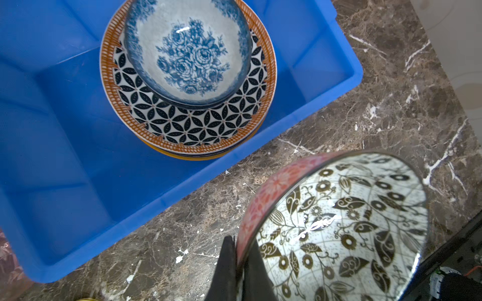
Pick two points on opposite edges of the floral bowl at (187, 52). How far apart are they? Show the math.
Real span: about 11.5 cm
Edges: (126, 54), (250, 54)
Apparent span = 250 - 126 = 124 px
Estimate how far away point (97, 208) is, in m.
0.210
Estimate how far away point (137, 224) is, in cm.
14.2
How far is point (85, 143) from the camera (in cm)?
22.3
